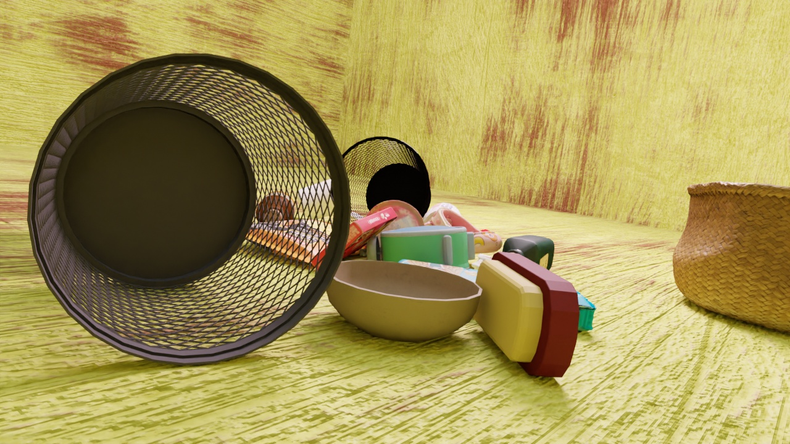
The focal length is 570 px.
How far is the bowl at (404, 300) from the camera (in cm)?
55.0
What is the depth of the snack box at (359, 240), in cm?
79.2
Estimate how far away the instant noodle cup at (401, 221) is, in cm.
92.0
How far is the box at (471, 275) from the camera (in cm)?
66.5
